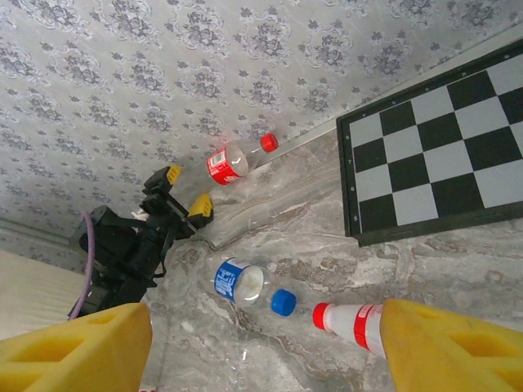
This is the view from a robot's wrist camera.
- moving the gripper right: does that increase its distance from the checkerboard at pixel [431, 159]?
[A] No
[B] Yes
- A
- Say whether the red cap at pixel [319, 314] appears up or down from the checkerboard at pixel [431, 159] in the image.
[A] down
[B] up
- A
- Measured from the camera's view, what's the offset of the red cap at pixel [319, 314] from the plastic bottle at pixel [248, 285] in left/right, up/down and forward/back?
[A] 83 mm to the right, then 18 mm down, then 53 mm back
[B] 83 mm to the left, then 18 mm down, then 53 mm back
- A
